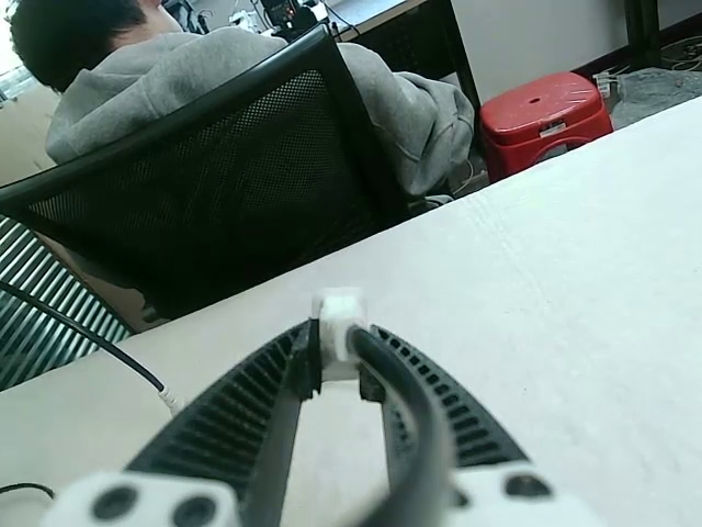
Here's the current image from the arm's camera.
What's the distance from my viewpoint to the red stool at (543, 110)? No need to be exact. approximately 90 centimetres
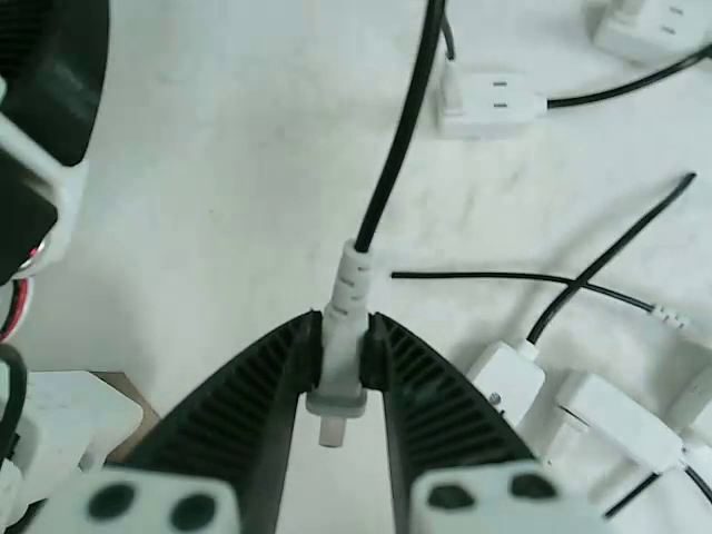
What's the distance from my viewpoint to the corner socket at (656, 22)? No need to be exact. approximately 27 centimetres
